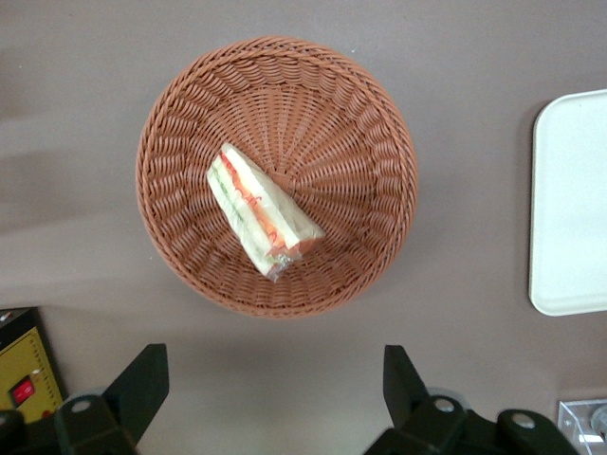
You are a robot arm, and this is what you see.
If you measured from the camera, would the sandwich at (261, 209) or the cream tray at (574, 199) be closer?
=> sandwich
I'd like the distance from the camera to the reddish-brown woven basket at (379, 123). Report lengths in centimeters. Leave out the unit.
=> 36.8
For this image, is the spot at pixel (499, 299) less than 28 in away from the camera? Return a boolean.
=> True
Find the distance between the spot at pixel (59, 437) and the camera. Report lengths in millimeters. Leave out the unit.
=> 93
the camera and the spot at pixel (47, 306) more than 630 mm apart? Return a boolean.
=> False
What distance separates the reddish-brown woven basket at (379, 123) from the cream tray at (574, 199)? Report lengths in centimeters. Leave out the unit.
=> 25.9
